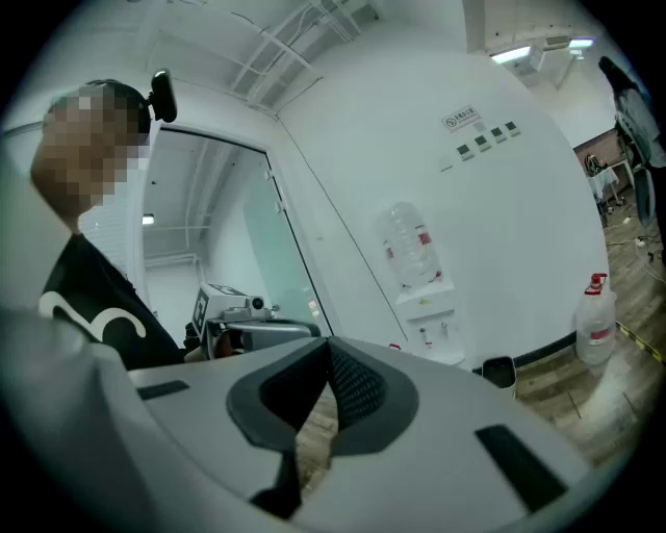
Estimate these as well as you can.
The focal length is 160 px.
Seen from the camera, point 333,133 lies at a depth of 107.9 cm.
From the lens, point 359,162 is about 101.2 cm away.
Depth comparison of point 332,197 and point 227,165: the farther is point 227,165.
